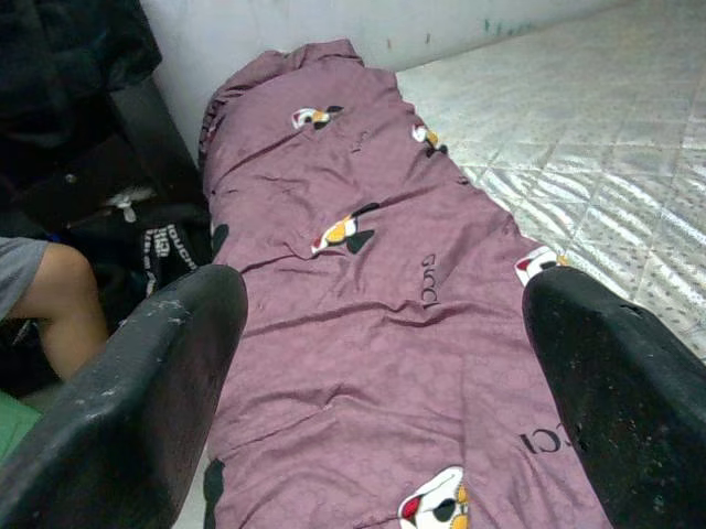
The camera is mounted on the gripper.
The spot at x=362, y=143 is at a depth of 0.907 metres.
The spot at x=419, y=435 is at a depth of 0.415 metres.
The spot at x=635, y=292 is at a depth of 0.522 metres.
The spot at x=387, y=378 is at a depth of 0.476 metres.
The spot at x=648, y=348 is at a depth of 0.064 metres.
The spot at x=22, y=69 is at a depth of 0.795 metres.
